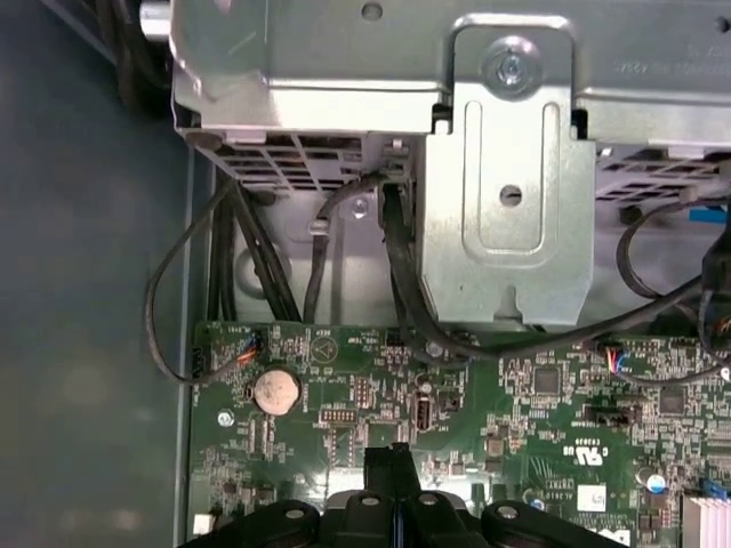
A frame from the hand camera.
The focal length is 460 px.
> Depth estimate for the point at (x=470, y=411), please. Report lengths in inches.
8
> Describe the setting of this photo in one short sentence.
It is the inside of an electronic device's metal chassis, with cables and circuitry exposed.
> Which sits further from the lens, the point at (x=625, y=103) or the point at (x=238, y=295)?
point at (x=238, y=295)
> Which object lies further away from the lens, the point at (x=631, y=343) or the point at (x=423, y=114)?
point at (x=631, y=343)
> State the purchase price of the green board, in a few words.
Can't tell from the photo.
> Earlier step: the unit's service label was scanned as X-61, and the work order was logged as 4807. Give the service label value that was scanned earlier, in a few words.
X-61
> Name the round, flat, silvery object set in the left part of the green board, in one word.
Battery
